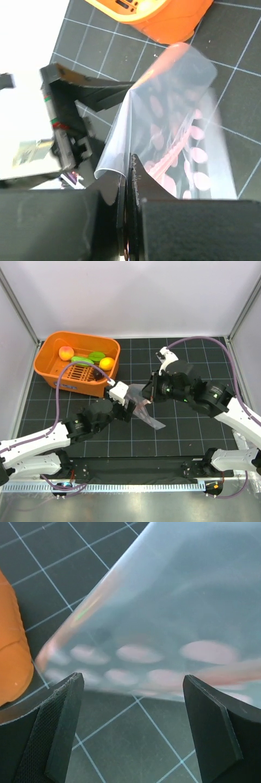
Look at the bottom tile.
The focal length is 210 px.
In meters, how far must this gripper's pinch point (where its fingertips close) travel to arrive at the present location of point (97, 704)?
0.204

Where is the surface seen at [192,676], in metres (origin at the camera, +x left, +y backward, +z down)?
(-0.040, -0.137, 0.016)

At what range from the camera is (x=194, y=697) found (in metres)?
0.123

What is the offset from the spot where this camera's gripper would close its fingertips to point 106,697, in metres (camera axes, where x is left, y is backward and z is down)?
(0.039, -0.190, 0.053)

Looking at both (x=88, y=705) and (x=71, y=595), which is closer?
(x=88, y=705)

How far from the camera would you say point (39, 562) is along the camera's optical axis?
0.444m

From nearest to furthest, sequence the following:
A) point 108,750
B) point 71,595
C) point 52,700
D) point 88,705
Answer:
point 52,700 < point 108,750 < point 88,705 < point 71,595

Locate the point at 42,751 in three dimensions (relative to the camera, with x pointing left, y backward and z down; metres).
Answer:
(0.035, -0.086, 0.040)

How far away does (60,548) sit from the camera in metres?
0.457

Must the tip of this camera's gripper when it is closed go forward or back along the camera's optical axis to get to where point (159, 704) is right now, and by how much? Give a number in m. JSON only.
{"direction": "forward", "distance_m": 0.184}

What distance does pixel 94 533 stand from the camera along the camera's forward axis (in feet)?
1.546

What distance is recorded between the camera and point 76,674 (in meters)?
0.146

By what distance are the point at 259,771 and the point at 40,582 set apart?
17.94 inches

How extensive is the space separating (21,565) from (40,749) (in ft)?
1.499

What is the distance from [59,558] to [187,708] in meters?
0.428

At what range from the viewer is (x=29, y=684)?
1.136ft

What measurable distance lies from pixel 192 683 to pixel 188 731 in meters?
0.222

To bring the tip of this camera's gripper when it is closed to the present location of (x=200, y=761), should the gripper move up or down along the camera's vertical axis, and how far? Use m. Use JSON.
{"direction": "down", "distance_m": 0.040}

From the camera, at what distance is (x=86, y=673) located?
344 millimetres

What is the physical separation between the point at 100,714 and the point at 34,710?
0.840ft

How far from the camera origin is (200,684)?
0.391ft

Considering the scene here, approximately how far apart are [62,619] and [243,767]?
37.6cm

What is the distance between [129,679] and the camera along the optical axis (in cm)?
34.2

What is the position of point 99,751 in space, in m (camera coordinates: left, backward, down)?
(0.045, -0.311, 0.144)

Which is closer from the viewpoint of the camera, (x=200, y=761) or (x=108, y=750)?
(x=200, y=761)

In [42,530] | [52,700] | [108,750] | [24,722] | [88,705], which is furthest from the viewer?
[42,530]

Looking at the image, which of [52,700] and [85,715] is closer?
[52,700]
